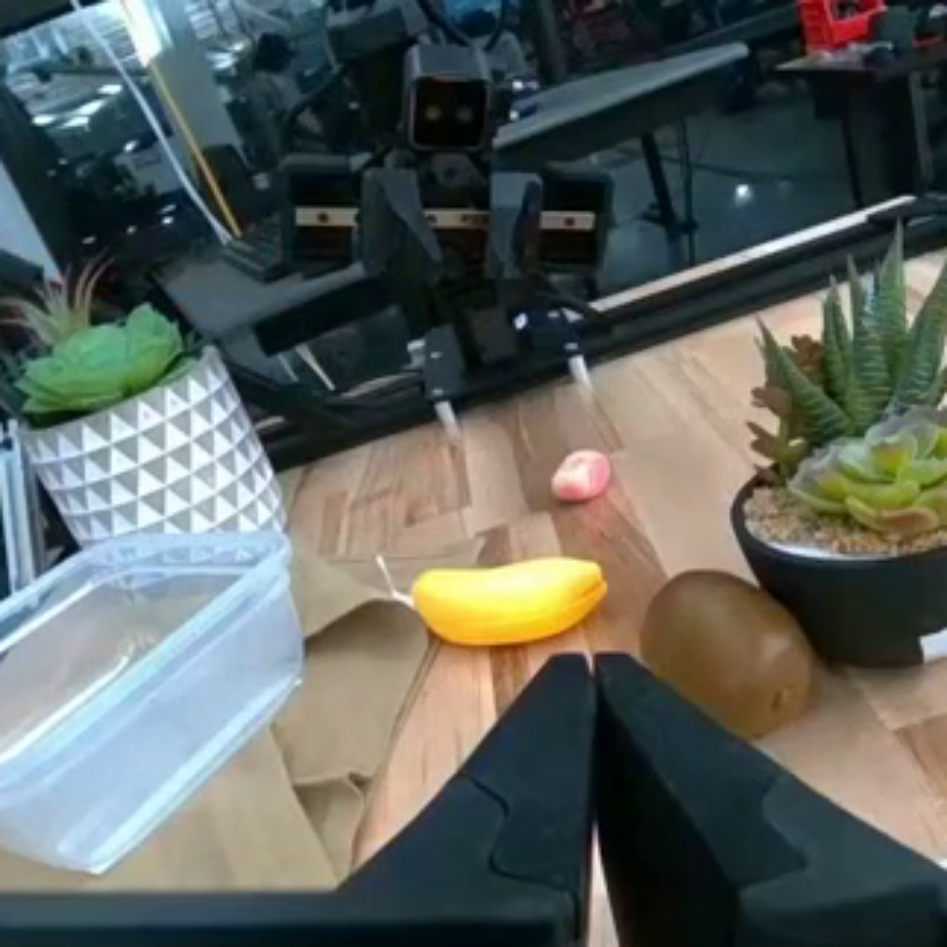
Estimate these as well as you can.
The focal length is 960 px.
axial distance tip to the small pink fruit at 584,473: 0.41 meters.
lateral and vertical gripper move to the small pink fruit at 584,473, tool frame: Right by 0.03 meters, then down by 0.10 meters.
